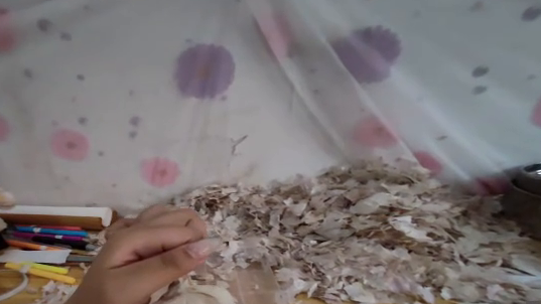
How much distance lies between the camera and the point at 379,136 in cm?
58.8

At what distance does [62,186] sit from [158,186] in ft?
0.66

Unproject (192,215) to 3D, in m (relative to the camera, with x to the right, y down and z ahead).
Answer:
(-0.046, 0.049, 0.184)

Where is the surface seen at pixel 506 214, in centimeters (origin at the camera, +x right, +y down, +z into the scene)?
(37.8, 14.9, 62.3)

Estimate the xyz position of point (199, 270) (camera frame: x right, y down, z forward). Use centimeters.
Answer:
(-9.6, 22.2, 41.5)

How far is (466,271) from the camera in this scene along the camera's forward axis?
44.0 cm

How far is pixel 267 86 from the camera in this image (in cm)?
55.6

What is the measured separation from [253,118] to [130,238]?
444 mm

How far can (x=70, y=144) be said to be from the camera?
0.54m

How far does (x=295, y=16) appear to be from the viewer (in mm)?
519

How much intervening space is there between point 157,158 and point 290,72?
0.27 m

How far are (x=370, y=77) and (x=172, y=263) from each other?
504 millimetres

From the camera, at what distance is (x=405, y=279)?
41.4cm

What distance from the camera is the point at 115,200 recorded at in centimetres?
59.2

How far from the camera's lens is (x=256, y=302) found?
1.181ft

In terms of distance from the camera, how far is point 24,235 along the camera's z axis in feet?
1.57
